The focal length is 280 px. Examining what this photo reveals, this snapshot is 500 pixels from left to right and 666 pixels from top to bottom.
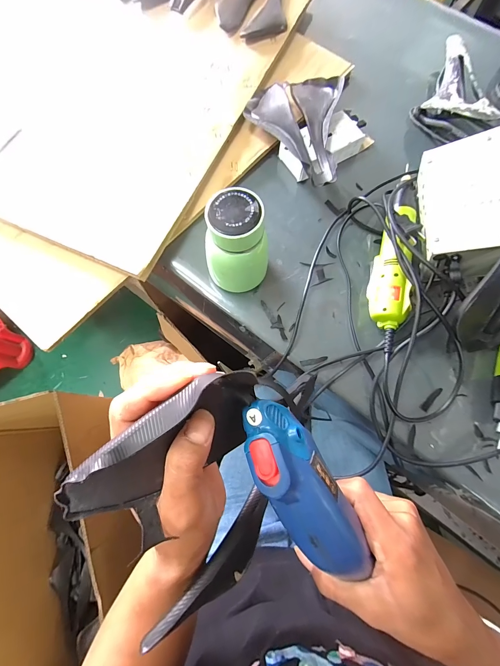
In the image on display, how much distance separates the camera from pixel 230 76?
48.2 centimetres

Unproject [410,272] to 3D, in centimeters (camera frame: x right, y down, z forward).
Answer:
(19.6, -7.4, 34.7)

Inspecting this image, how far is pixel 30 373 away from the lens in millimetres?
1198

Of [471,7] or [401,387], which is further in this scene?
[471,7]

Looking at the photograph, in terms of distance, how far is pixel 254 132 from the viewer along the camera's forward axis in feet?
1.53

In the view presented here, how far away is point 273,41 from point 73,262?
52.3cm

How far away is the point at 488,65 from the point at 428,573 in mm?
861

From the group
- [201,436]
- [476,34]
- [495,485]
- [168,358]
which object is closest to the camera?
[201,436]

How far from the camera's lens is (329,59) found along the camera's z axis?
52.0 cm

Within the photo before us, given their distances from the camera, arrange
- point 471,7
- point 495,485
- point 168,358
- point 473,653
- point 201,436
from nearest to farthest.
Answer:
point 201,436, point 473,653, point 495,485, point 168,358, point 471,7

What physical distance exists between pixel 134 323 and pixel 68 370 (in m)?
0.33

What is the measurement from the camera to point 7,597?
2.275 ft

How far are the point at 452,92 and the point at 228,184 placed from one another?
1.314ft

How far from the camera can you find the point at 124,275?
0.39 meters

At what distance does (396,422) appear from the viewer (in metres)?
0.36

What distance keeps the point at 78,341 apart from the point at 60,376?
0.17 m

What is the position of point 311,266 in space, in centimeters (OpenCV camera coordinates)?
(8.7, -9.5, 40.3)

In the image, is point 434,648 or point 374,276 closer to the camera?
point 434,648

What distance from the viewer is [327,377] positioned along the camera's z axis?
1.248 feet

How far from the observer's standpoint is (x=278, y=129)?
43.6cm

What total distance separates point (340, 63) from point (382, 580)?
735 mm

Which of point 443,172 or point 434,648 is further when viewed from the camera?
point 443,172

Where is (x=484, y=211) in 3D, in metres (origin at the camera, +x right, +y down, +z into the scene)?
(0.267, -0.139, 0.324)
